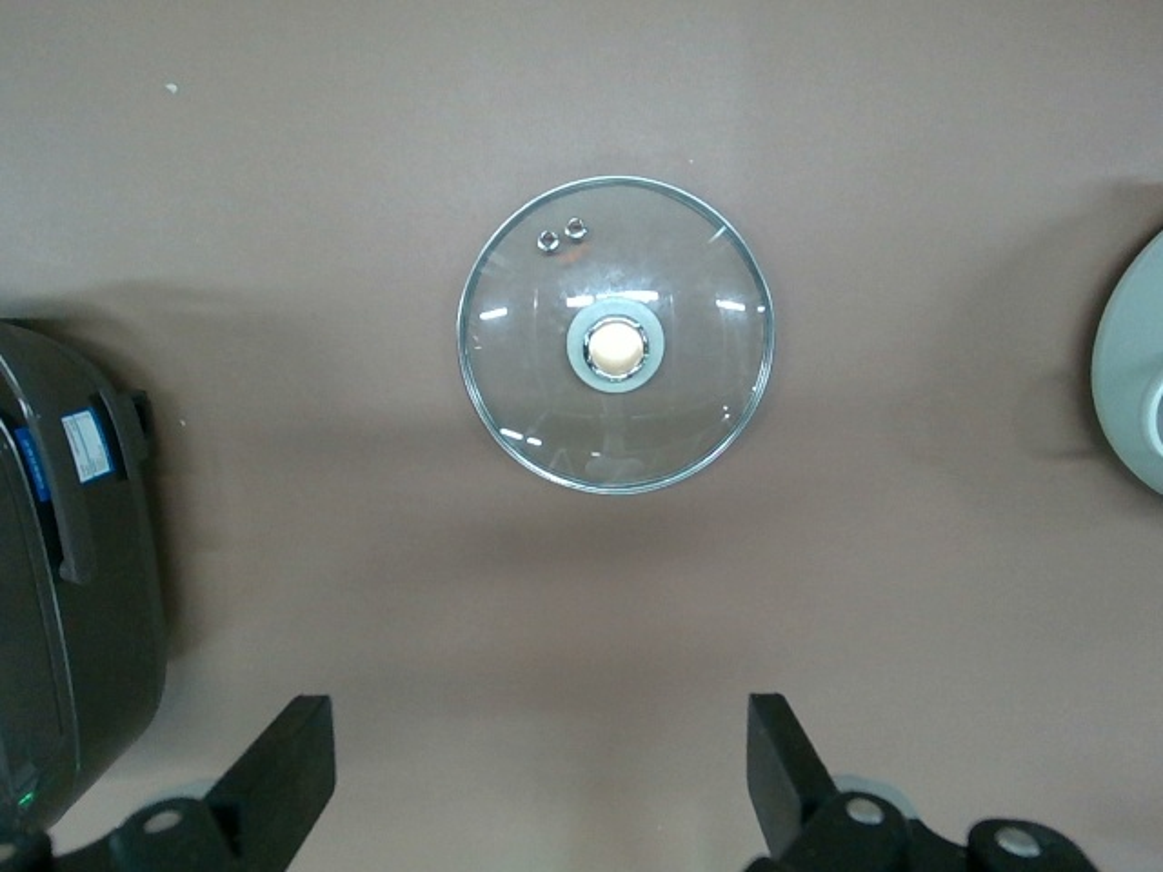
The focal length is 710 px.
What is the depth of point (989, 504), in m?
0.566
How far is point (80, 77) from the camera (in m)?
0.500
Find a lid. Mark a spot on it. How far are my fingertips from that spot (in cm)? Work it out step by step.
Where the fingertips would meet: at (543, 710), depth ~ 16.4 cm
Lid: at (615, 327), depth ~ 51.9 cm
Ahead = object depth - fingertip depth = 51.9 - 16.4 = 35.5 cm
Right of the fingertips ~ 3.1 cm
Down from the fingertips ~ -14.8 cm
Distance = sqrt(ahead**2 + right**2 + down**2) = sqrt(35.5**2 + 3.1**2 + (-14.8)**2) = 38.6 cm
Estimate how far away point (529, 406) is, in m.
0.552
